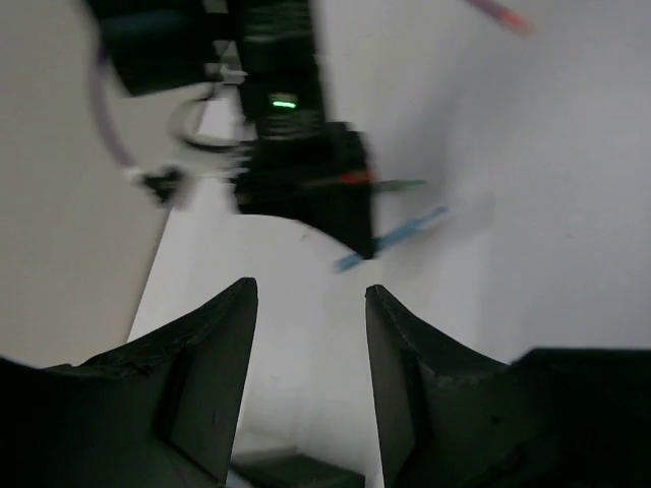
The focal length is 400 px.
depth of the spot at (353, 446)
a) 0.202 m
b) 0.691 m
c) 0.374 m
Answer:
c)
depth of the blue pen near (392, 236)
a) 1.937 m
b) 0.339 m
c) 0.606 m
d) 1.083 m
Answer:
b)
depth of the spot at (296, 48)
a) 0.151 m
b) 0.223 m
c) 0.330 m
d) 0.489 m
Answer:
b)
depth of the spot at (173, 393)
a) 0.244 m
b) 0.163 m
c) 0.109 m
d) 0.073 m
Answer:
d)
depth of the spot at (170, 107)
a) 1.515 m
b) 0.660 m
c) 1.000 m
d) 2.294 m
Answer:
b)
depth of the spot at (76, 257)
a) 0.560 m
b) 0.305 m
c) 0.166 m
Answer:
a)
